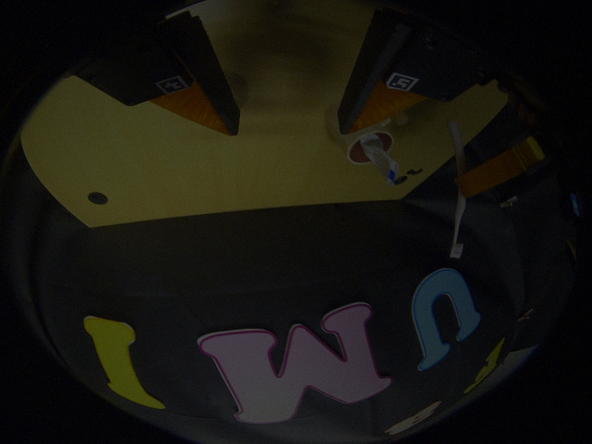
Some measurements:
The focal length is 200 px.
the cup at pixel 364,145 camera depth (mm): 237
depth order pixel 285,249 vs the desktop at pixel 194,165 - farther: pixel 285,249
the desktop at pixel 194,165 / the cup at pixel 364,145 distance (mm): 299
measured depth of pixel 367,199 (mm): 652
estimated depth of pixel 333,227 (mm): 529
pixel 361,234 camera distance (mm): 527
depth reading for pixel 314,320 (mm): 355
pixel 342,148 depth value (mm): 258
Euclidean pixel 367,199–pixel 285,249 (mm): 370
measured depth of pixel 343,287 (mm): 410
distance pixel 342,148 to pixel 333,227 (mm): 305
